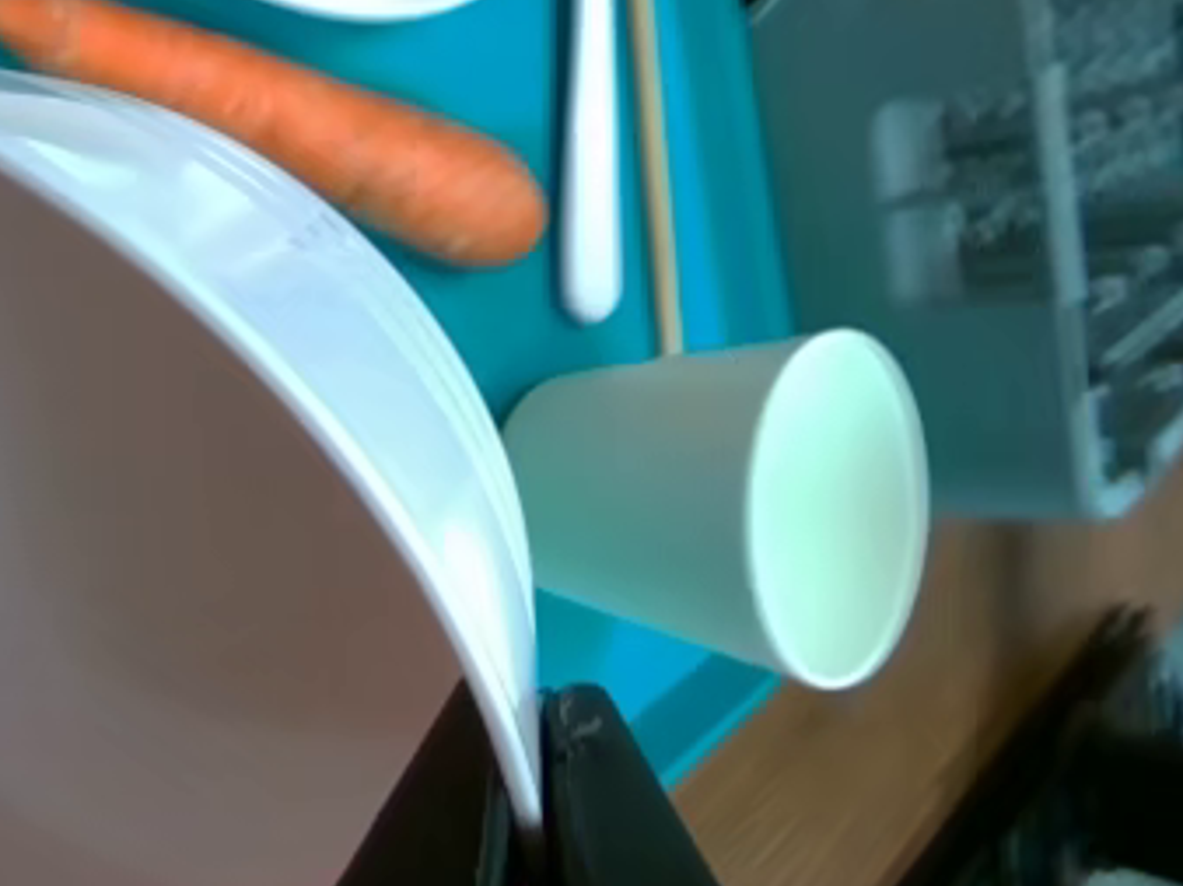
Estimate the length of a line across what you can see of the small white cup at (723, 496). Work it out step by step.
Real size ~ 6.6 cm
Edge pixels: (700, 356), (751, 660)
Apparent size = sqrt((751 - 700)**2 + (660 - 356)**2) = 308 px
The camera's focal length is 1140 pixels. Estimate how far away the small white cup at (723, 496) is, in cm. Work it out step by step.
Depth = focal length * real size / apparent size = 1140 * 6.6 / 308 = 24.4 cm
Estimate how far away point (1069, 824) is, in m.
0.509
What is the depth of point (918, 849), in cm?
46.0
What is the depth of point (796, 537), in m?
0.242
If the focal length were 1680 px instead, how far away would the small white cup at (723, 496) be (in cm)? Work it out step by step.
Depth = focal length * real size / apparent size = 1680 * 6.6 / 308 = 36.0 cm
